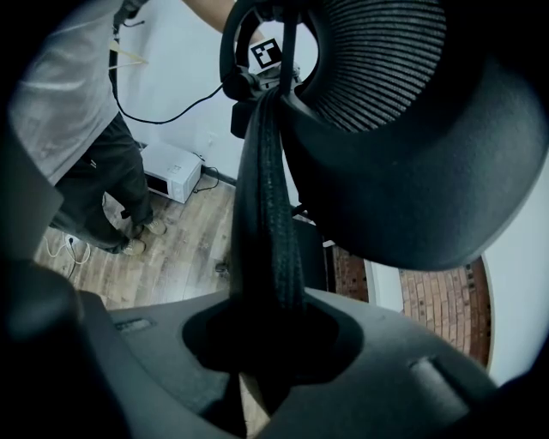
Is the distance from the camera to the surface at <351, 285> greater than the distance to the surface at <158, 199>? Yes or no?

Yes.

Distance from camera: which is greater, the surface at <219, 148> or the surface at <342, 279>? Use a full sentence.

Between the surface at <219, 148> and the surface at <342, 279>, the greater distance from the camera belongs to the surface at <342, 279>.

In this picture, how far from the camera is the surface at <167, 231>? Use a full sentence.

Seen from the camera, the surface at <167, 231> lies at a depth of 815 millimeters.

What distance is the surface at <189, 185> from the camera at? Use a full sentence.

From the lens, the surface at <189, 185> is about 880 millimeters away.

From where this photo was taken, how far away is the surface at <200, 110>? Use a full sentence.

From the viewpoint of this photo, the surface at <200, 110> is 675 millimeters away.

I want to know how far the surface at <219, 148> is from the surface at <342, 279>. Use a full sentence.

As the crow flies, the surface at <219, 148> to the surface at <342, 279> is 1867 millimeters.

